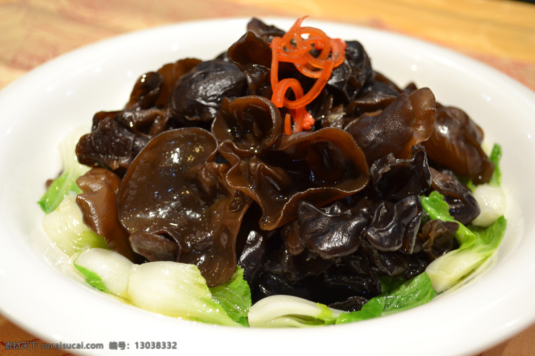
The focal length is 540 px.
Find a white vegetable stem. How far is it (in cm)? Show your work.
Location: (174, 292)
Opposite edges: (130, 273), (239, 325)
Size in the image = √((239 - 130)² + (325 - 273)²) = 121 px
Real size ≈ 4.6 cm
Depth = focal length · real size / size in the image = 540 · 4.6 / 121 = 20.5 cm
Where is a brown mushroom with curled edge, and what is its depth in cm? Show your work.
Location: (285, 160)
Opposite edges: (212, 130), (359, 190)
Size in the image = √((359 - 212)² + (190 - 130)²) = 159 px
Real size ≈ 6.3 cm
Depth = focal length · real size / size in the image = 540 · 6.3 / 159 = 21.4 cm
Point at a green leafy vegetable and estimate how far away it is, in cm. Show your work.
Location: (393, 299)
Opposite edges: (336, 322), (430, 284)
Size in the image = √((430 - 336)² + (322 - 284)²) = 101 px
Real size ≈ 4.0 cm
Depth = focal length · real size / size in the image = 540 · 4.0 / 101 = 21.4 cm
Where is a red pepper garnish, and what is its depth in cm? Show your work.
Location: (304, 66)
Opposite edges: (287, 133), (313, 27)
Size in the image = √((313 - 287)² + (133 - 27)²) = 109 px
Real size ≈ 4.7 cm
Depth = focal length · real size / size in the image = 540 · 4.7 / 109 = 23.3 cm
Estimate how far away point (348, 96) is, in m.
0.248
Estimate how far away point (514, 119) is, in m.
0.270
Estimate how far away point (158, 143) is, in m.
0.231
